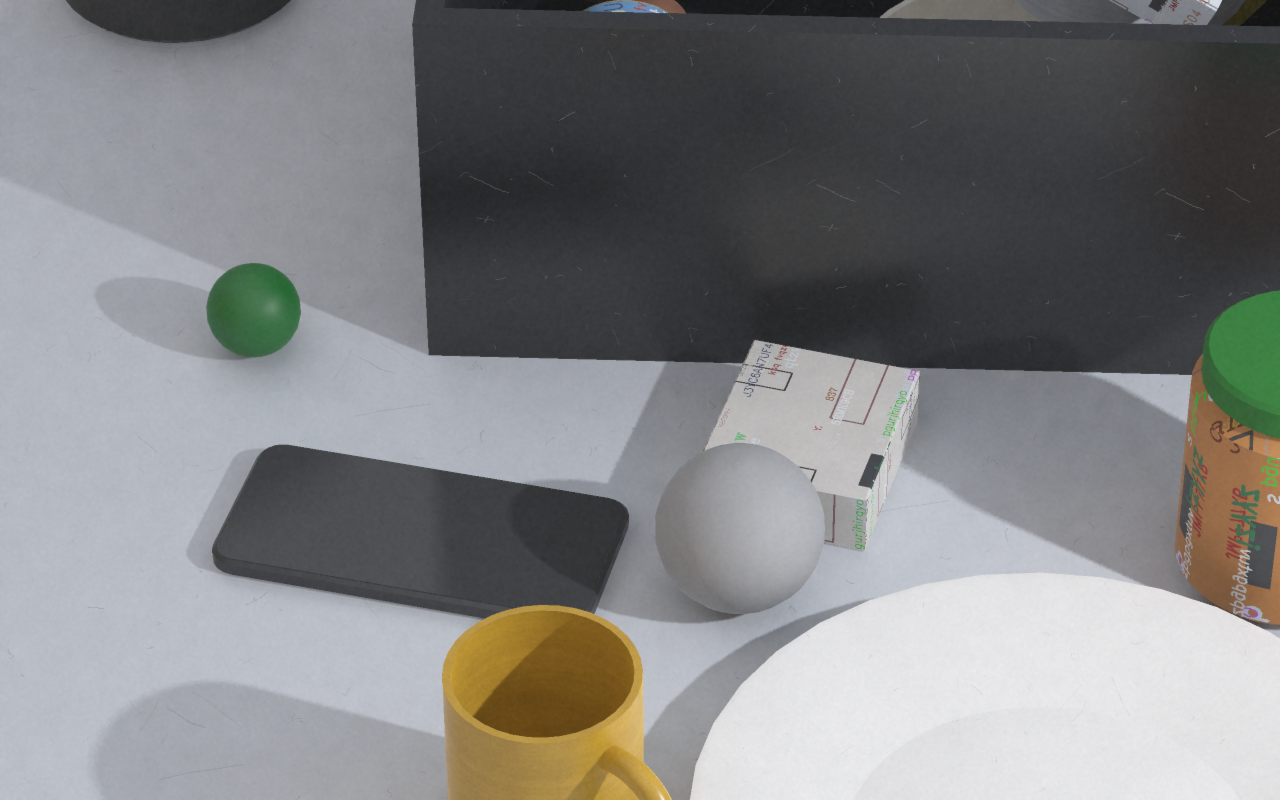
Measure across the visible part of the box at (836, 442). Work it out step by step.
Real size ~ 7.5 cm
Edges: (727, 398), (898, 467)
Size in the image = sqrt((898 - 727)**2 + (467 - 398)**2) = 184 px
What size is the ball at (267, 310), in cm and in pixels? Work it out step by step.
Real size ~ 3.9 cm
Edges: (206, 310), (300, 310)
Size in the image = 300 - 206 = 94 px
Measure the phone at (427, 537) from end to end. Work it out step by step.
Real size ~ 15.7 cm
Edges: (233, 506), (611, 568)
Size in the image = sqrt((611 - 233)**2 + (568 - 506)**2) = 383 px
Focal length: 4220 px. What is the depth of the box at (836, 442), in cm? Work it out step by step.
Depth = focal length * real size / size in the image = 4220 * 7.5 / 184 = 172.0 cm
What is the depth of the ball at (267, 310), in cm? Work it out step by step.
Depth = focal length * real size / size in the image = 4220 * 3.9 / 94 = 175.1 cm
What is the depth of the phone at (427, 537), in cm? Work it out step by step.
Depth = focal length * real size / size in the image = 4220 * 15.7 / 383 = 173.0 cm
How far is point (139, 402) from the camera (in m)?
1.764
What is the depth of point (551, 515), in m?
1.695
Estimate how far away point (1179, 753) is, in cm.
159.4
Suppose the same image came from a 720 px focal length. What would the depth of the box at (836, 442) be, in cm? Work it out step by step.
Depth = focal length * real size / size in the image = 720 * 7.5 / 184 = 29.3 cm
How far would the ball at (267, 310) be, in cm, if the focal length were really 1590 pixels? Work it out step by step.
Depth = focal length * real size / size in the image = 1590 * 3.9 / 94 = 66.0 cm
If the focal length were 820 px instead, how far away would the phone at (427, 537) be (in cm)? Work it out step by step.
Depth = focal length * real size / size in the image = 820 * 15.7 / 383 = 33.6 cm
